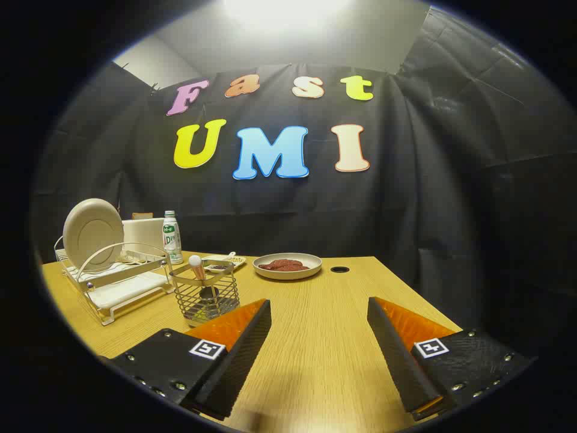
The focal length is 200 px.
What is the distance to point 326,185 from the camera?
0.88 m

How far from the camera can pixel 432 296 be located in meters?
0.61

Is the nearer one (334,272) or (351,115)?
(334,272)

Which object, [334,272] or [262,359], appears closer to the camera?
[262,359]

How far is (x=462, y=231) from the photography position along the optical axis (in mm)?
515

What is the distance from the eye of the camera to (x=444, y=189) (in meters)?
0.61

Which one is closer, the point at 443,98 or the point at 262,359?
the point at 262,359

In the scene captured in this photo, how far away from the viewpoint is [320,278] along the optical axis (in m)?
0.46

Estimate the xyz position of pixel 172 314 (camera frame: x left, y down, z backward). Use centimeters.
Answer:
(20.6, 18.1, -24.9)

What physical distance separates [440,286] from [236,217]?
3.160 feet

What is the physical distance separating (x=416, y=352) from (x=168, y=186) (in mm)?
1140

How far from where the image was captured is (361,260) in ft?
2.03

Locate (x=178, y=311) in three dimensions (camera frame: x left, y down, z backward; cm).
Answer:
(20.2, 18.1, -26.4)

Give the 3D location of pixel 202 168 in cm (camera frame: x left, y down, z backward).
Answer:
(44.1, -27.8, -90.6)

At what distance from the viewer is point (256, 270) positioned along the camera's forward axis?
1.647 ft

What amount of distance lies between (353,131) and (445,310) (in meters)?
1.06

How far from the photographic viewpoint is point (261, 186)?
89.3 cm

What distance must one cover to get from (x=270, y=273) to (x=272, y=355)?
293 millimetres

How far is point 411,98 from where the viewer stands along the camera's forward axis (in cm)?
74.3

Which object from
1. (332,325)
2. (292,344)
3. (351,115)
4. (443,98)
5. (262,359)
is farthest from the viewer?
(351,115)

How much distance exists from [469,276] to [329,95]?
48.00 inches

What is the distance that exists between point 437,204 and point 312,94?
93.4cm

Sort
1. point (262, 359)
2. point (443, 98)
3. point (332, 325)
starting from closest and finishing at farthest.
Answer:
point (262, 359)
point (332, 325)
point (443, 98)
